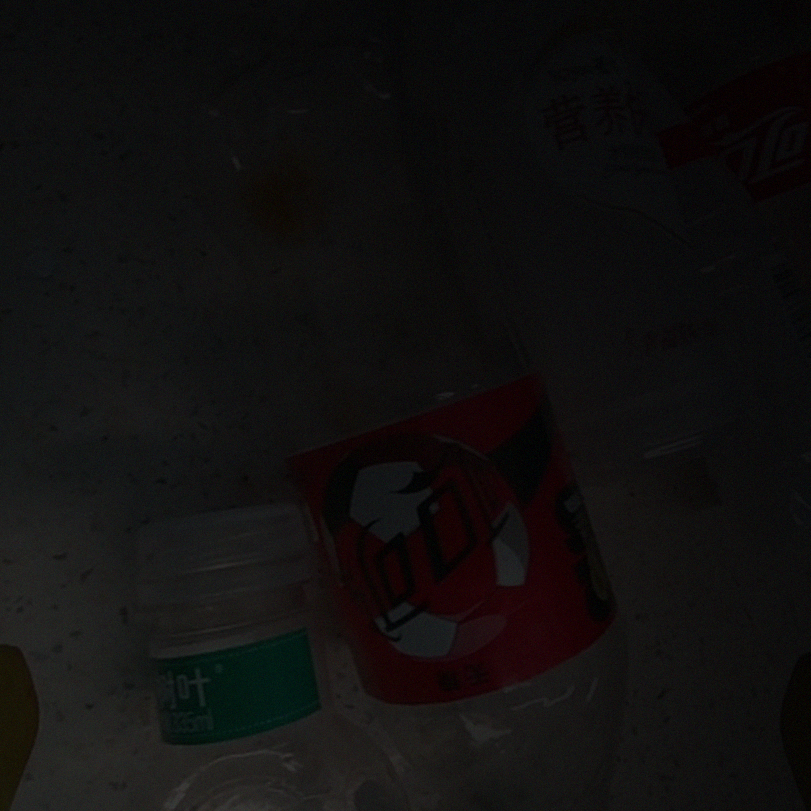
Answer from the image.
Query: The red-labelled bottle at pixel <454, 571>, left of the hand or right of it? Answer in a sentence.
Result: In the photo, the red-labelled bottle at pixel <454, 571> is found to the right of the gripper.
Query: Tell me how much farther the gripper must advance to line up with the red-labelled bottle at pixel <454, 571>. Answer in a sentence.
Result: The forward distance from the fingertips along the tool axis to the red-labelled bottle at pixel <454, 571> is 6.5 cm.
